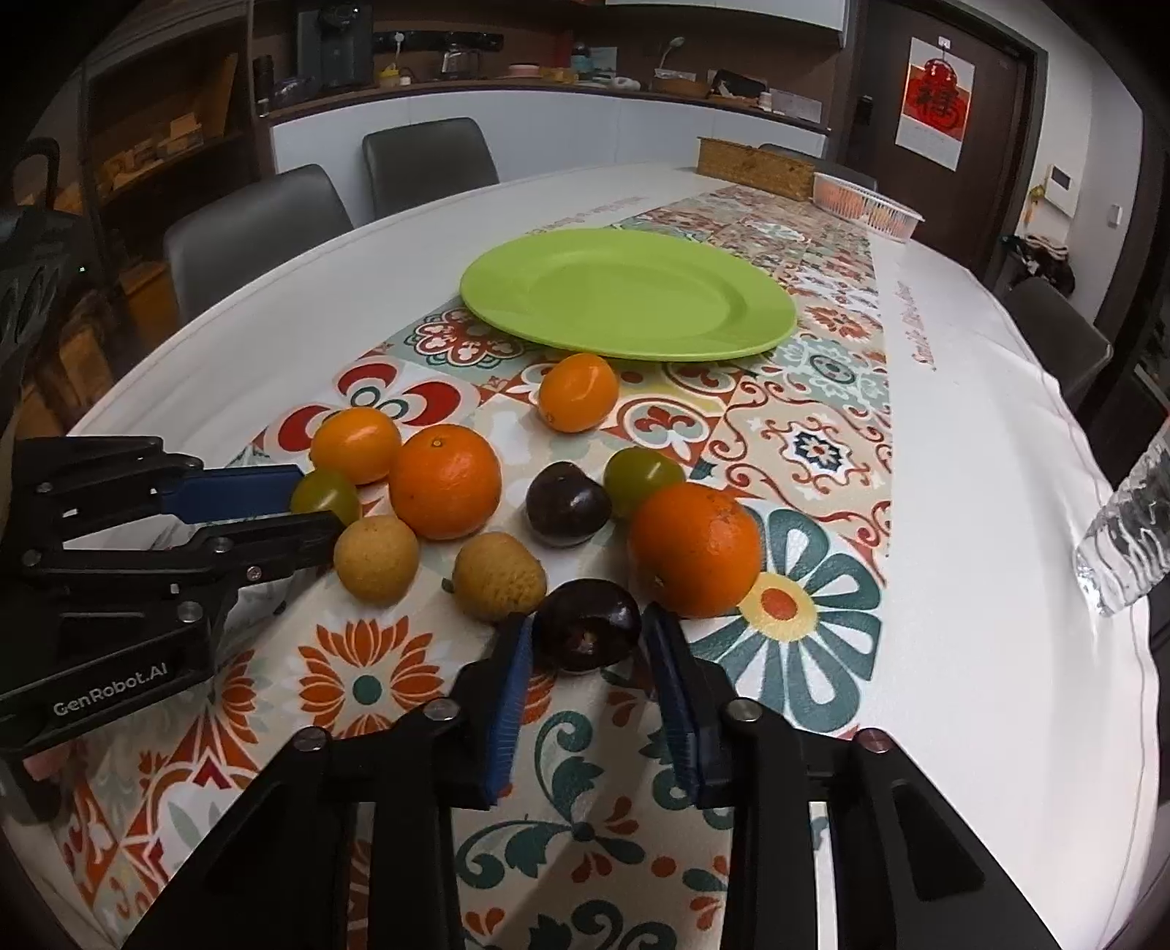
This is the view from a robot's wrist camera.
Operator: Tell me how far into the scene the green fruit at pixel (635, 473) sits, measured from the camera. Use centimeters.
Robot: From the viewpoint of this photo, the green fruit at pixel (635, 473) is 14.8 cm away.
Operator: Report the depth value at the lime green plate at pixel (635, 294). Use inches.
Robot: Relative to the camera, the lime green plate at pixel (635, 294) sits at a depth of 11.0 in.
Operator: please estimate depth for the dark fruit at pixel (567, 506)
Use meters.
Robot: Relative to the camera, the dark fruit at pixel (567, 506) sits at a depth of 0.141 m.
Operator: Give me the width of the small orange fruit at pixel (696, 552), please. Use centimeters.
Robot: The span of the small orange fruit at pixel (696, 552) from edge to edge is 4.0 cm.
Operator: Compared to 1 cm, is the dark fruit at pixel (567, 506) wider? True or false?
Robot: true
